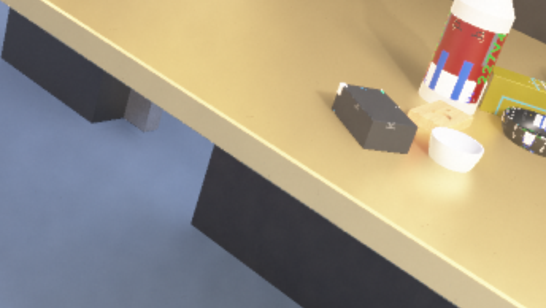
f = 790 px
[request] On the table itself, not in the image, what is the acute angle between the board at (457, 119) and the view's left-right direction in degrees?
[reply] approximately 52 deg
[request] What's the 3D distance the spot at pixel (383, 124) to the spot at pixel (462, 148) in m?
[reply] approximately 0.10 m
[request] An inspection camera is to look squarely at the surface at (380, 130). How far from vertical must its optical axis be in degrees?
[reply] approximately 88 deg
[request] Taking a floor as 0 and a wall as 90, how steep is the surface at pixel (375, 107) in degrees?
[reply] approximately 1 deg
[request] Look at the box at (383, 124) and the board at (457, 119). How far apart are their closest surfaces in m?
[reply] approximately 0.04 m
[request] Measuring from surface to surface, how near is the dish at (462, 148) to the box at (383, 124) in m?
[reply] approximately 0.02 m
